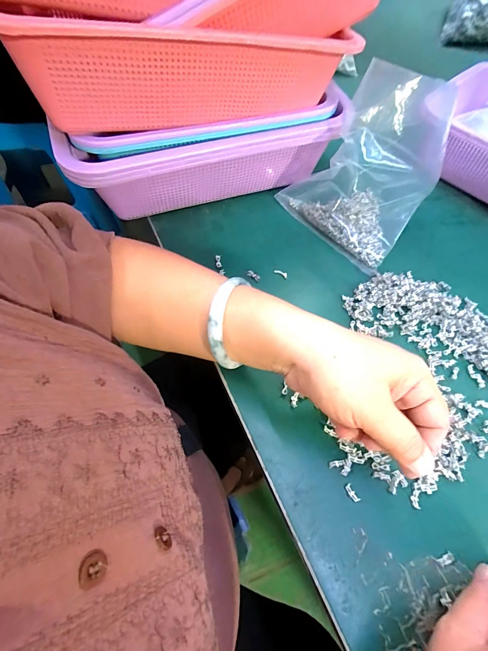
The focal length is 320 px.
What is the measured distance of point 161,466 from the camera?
0.195 meters

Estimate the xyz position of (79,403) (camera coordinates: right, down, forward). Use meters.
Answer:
(-0.090, 0.043, 0.174)

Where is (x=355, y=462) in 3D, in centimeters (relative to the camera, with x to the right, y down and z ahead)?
(8.7, 10.8, 24.9)

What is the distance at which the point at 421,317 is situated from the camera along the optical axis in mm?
314

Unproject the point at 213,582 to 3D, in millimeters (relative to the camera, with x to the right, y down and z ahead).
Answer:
(-26, 214, 263)

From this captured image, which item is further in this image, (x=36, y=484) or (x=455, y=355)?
(x=455, y=355)

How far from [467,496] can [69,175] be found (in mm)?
414

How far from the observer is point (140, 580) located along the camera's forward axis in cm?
15.7

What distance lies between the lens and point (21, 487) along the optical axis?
0.136m

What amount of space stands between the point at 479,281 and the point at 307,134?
0.243 m

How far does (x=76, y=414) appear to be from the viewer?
0.553ft

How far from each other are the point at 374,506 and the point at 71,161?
0.371 metres

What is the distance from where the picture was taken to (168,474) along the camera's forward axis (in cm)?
19.8

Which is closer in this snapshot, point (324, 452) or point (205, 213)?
point (324, 452)

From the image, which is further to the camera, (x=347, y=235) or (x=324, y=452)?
(x=347, y=235)

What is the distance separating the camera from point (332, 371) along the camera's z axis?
7.06 inches

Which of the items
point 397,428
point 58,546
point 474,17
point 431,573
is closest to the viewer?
point 58,546

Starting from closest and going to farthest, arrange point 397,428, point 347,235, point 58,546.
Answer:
1. point 58,546
2. point 397,428
3. point 347,235

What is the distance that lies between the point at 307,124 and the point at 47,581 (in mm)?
387

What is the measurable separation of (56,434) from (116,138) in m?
0.246

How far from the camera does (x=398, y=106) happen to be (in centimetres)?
33.2

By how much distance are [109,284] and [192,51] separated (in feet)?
0.599

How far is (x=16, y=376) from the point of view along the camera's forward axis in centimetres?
15.7
